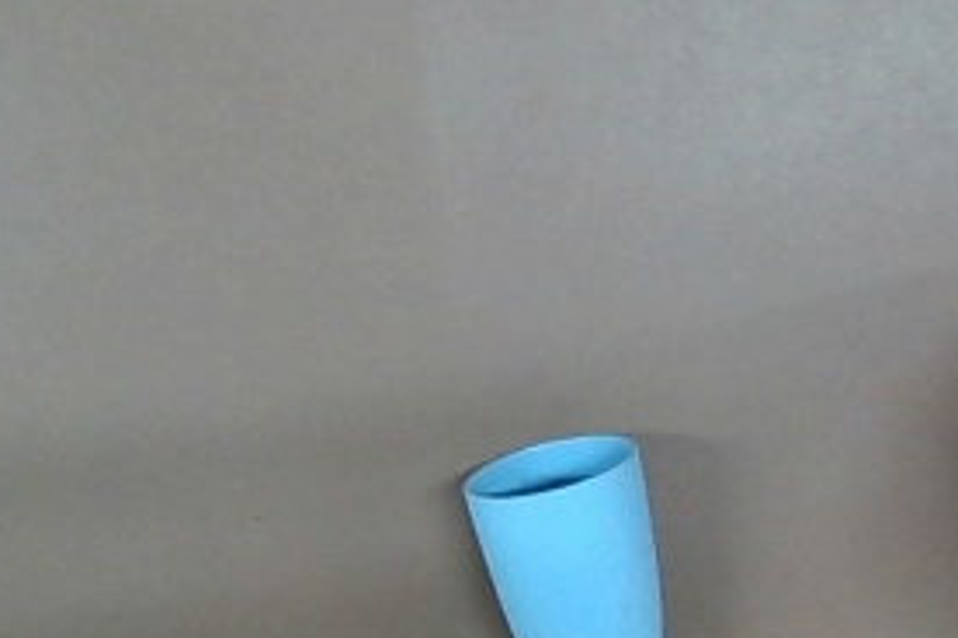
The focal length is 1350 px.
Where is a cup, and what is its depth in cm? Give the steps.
Position in the image: (567, 570)
Edges: (496, 600), (656, 552)
Apparent span = √((656 - 496)² + (600 - 552)²) = 167 px
Actual span ≈ 7.2 cm
Depth = focal length × actual span / apparent span = 1350 × 7.2 / 167 = 58.2 cm
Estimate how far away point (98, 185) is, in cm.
60.2
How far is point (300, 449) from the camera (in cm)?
61.9
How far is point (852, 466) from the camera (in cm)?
62.5
